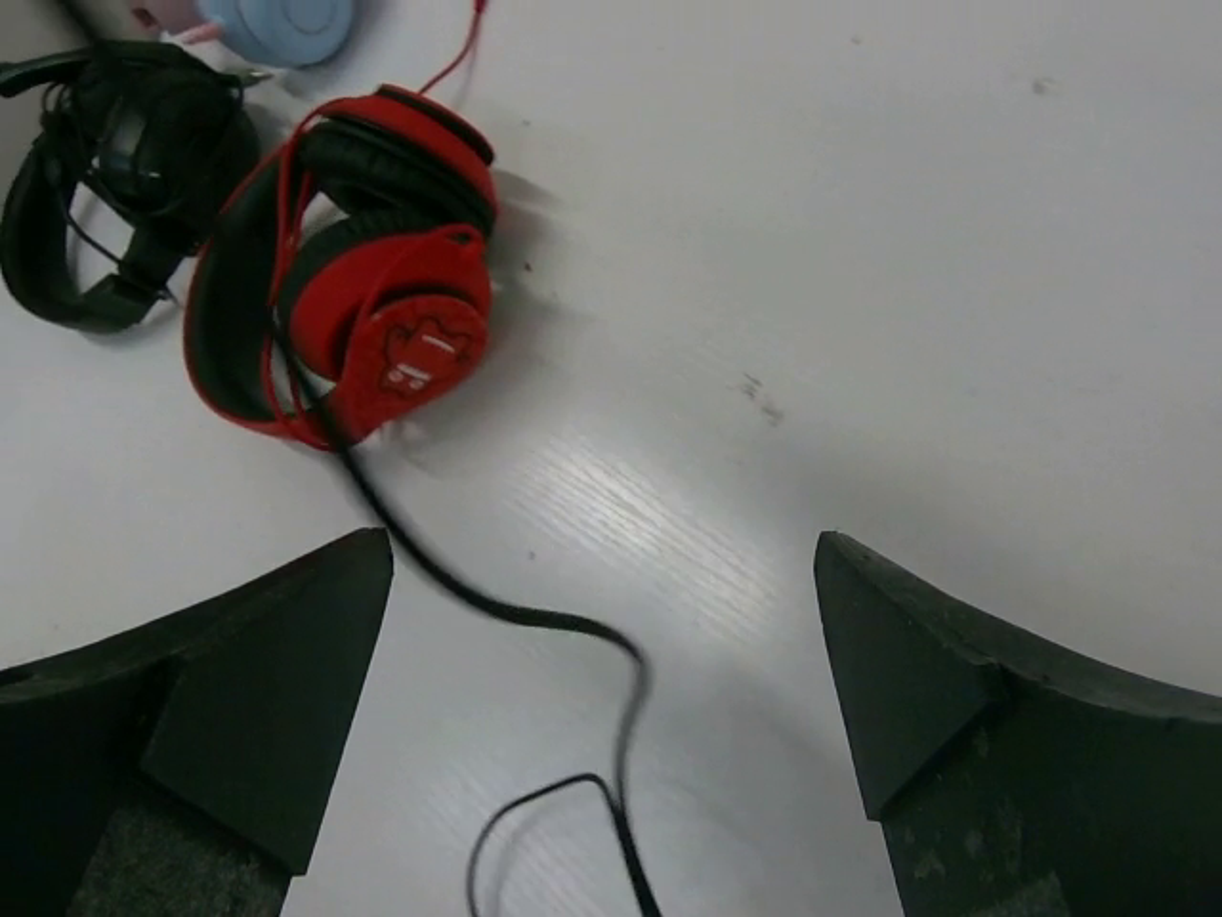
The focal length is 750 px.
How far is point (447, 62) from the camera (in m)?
0.42
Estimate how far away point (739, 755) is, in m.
0.27
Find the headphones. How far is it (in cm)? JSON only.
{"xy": [379, 300], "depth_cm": 28.7}
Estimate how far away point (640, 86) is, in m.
0.37
